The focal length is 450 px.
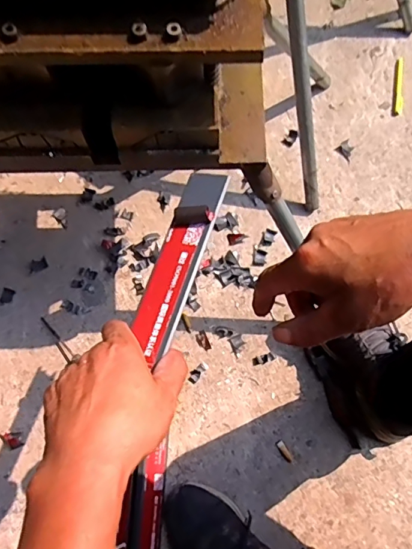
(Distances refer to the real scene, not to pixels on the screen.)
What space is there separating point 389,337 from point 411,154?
1.345 feet

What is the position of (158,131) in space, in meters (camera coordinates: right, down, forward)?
(-0.048, -0.144, 0.485)

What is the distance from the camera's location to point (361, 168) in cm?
88.8

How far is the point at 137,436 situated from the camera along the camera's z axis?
305 mm

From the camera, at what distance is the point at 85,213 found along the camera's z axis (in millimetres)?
869

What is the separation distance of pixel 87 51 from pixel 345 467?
67.4 centimetres

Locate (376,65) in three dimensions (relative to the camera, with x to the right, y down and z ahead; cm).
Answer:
(34.9, -42.0, 96.0)

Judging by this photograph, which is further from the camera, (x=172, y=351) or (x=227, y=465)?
(x=227, y=465)

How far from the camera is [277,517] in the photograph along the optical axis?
68.5 centimetres

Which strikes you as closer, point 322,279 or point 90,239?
point 322,279

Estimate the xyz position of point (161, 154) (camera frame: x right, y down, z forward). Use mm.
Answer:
(-48, -129, 520)

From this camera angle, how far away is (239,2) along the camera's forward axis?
433mm

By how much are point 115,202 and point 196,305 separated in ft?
0.828

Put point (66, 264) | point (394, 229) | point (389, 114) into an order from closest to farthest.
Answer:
point (394, 229), point (66, 264), point (389, 114)

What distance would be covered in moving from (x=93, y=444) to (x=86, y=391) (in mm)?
44

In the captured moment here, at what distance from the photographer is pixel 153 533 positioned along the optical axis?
2.208 feet

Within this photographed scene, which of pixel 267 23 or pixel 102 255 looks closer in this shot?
pixel 267 23

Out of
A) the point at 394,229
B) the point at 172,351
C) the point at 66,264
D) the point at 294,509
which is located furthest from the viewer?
the point at 66,264

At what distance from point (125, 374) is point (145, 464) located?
434 mm

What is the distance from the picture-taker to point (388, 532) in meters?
0.668

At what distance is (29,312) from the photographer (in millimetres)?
811

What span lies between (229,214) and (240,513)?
0.519 metres

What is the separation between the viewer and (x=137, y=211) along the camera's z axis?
87.1cm
